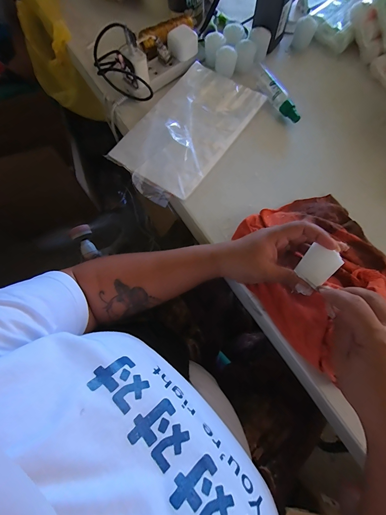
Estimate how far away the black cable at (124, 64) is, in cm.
40.5
